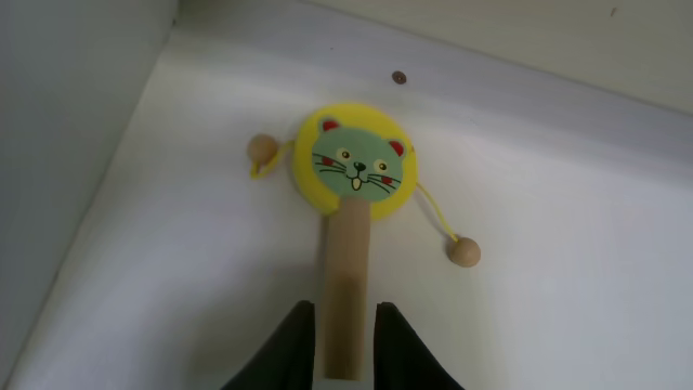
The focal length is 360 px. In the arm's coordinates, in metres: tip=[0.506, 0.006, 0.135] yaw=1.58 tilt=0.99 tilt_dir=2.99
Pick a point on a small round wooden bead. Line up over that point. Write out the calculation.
Small round wooden bead: pixel (465, 251)
Going straight down, the gripper lands at: (319, 325)
Gap right in the image: about 0.065 m
Gap up in the image: about 0.034 m
Image right, in the arm's axes = (cos(yaw), sin(yaw)) = (cos(1.58), sin(1.58)) = (-0.009, 1.000)
Image up, in the arm's axes = (-sin(yaw), cos(yaw)) = (-1.000, -0.009)
Move = gap right * image right + gap up * image up = 0.065 * (-0.009, 1.000) + 0.034 * (-1.000, -0.009) = (-0.035, 0.065) m
Goal = tip + move = (0.506, 0.006) + (-0.035, 0.065) = (0.471, 0.071) m
Distance to move = sqrt((-0.035)^2 + 0.065^2) = 0.074 m
Lined up before the move (within 0.02 m)? 0.074 >= 0.02, so no
